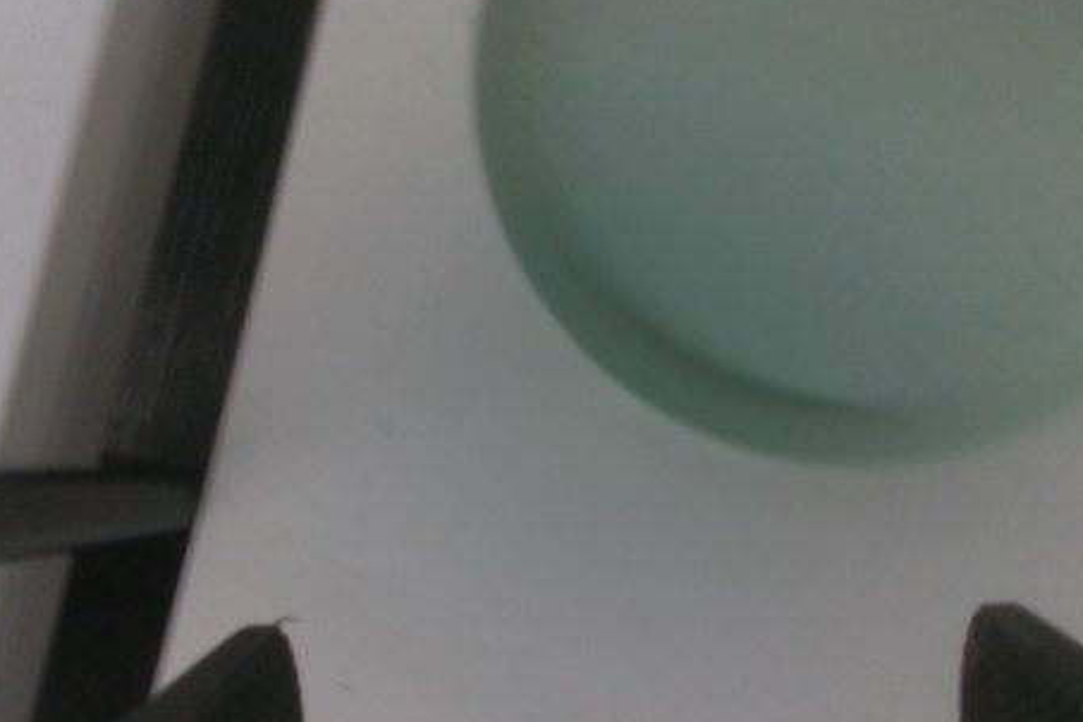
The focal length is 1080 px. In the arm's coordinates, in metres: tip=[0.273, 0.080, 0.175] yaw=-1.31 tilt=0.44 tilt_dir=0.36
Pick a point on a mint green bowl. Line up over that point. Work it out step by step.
Mint green bowl: at (861, 192)
Spot straight below the gripper: (655, 565)
Offset right in the image ≈ 0.057 m
Offset up in the image ≈ 0.092 m
Image right, in the arm's axes = (cos(yaw), sin(yaw)) = (cos(-1.31), sin(-1.31)) = (0.258, -0.966)
Image up, in the arm's axes = (-sin(yaw), cos(yaw)) = (0.966, 0.258)
Move = offset right × image right + offset up × image up = 0.057 × (0.258, -0.966) + 0.092 × (0.966, 0.258) = (0.104, -0.031) m
New position = tip + move = (0.273, 0.080) + (0.104, -0.031) = (0.377, 0.049) m
Distance to move = √(0.104² + (-0.031)²) = 0.109 m
Lined up to begin with (within 0.02 m)? 0.109 ≥ 0.02, so no
